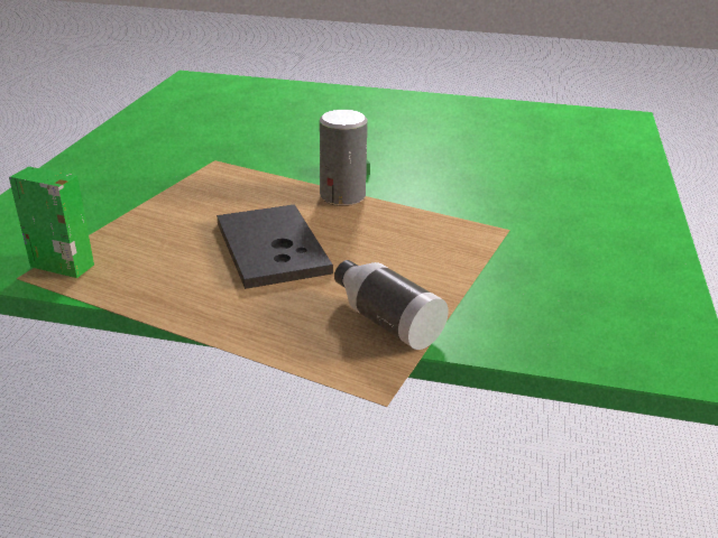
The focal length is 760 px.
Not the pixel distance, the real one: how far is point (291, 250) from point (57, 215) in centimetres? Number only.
27.3
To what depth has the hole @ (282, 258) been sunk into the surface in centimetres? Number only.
0.6
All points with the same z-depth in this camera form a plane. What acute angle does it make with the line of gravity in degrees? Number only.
32
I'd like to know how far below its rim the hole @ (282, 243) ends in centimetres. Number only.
0.7
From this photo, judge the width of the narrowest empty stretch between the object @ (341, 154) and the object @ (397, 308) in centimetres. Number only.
21.2
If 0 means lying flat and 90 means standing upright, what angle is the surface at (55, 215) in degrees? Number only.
90
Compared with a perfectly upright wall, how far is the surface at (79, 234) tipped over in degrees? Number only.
0
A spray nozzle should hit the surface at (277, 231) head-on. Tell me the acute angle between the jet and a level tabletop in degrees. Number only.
90
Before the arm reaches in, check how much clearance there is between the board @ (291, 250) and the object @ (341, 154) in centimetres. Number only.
5.0
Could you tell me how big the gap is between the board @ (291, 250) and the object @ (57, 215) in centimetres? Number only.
16.3
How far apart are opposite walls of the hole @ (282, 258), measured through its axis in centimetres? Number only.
2.1
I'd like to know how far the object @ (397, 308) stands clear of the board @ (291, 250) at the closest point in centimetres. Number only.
4.2
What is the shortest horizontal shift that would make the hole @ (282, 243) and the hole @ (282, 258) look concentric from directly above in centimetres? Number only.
3.6
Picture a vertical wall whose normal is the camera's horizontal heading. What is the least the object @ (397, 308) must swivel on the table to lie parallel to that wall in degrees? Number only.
48
